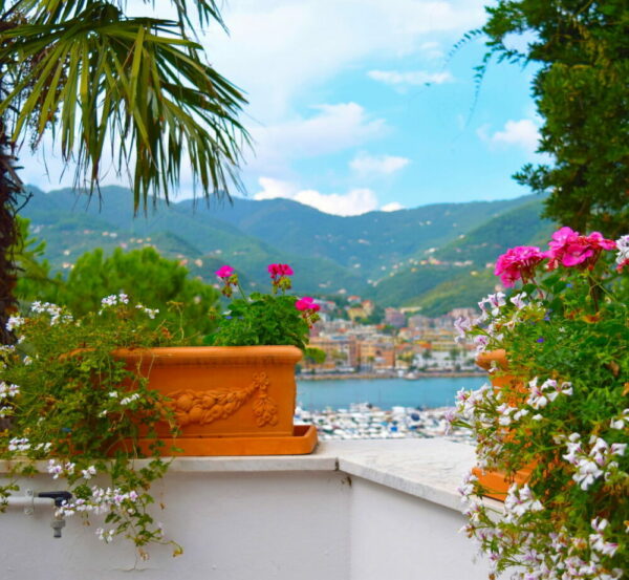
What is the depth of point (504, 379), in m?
1.490
